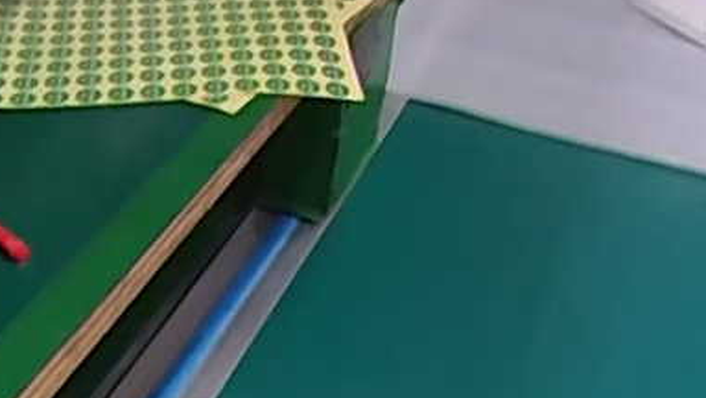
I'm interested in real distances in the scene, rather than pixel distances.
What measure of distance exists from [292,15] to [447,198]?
147mm

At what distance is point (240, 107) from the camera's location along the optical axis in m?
0.408

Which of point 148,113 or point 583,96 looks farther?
point 583,96

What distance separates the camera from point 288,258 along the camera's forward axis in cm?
51.2

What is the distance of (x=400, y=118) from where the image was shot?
2.059ft

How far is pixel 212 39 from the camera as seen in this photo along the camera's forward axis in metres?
0.452

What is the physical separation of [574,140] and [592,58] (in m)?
0.106

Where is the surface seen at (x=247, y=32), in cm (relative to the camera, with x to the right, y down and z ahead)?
(-4.4, -7.1, 45.6)

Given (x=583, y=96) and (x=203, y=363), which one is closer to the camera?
(x=203, y=363)

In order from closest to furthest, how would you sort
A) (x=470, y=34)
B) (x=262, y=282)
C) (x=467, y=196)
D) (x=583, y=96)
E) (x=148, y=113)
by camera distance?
(x=148, y=113) < (x=262, y=282) < (x=467, y=196) < (x=583, y=96) < (x=470, y=34)

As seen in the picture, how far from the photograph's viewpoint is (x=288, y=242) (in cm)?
52.3

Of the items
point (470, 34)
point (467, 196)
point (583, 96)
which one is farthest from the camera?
point (470, 34)

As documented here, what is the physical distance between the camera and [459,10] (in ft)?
2.462

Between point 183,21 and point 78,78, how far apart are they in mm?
64

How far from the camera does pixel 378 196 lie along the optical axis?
1.869 feet

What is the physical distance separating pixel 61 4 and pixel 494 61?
311 mm

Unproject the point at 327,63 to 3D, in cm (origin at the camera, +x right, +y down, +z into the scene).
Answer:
(-1.1, -5.5, 44.0)

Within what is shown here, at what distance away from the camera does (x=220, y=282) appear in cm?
49.8

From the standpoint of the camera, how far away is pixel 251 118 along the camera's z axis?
411 mm

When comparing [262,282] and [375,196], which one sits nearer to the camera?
[262,282]

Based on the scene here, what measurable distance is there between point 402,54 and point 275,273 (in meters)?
0.235

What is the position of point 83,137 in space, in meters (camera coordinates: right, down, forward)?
(-0.099, -0.023, 0.398)

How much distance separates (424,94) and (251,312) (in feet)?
0.809
